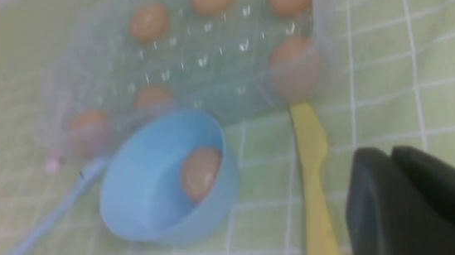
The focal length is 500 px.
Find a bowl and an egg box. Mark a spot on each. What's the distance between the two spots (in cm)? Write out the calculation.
Bowl: pixel (145, 204), depth: about 44.0 cm
Egg box: pixel (215, 65), depth: about 52.1 cm
Offset in the image plane: about 14.2 cm
Depth offset = 52.1 - 44.0 = 8.1 cm
Straight-line distance = sqrt(offset in the image plane^2 + depth offset^2) = sqrt(14.2^2 + 8.1^2) = 16.3 cm
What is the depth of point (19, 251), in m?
0.51
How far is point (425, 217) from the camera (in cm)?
8.2
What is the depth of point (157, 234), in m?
0.37
